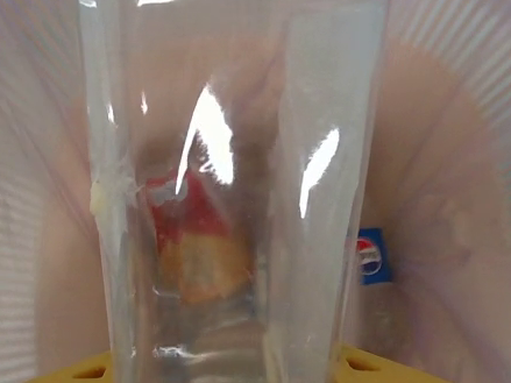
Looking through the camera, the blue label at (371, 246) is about 328mm away.
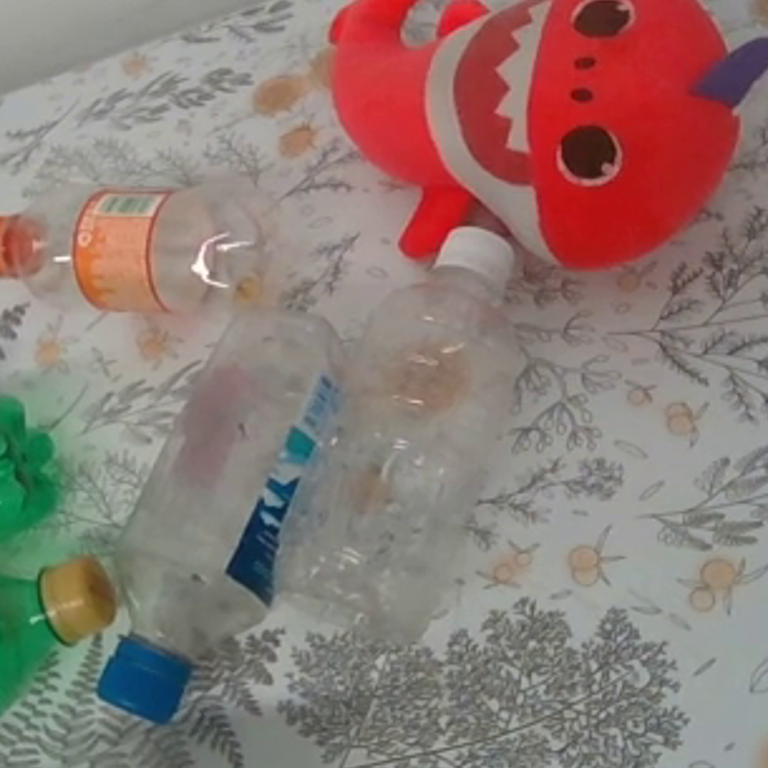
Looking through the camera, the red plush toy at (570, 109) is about 373mm away.
